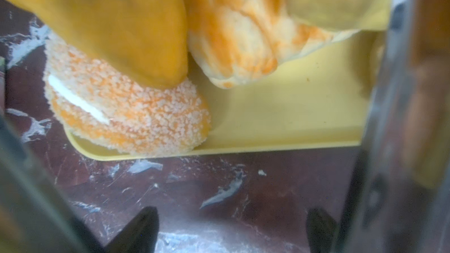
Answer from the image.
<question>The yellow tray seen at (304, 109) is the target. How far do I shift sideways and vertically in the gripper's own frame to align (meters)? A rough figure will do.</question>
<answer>right by 0.05 / up by 0.03</answer>
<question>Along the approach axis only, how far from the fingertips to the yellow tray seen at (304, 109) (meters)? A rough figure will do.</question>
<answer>0.05</answer>
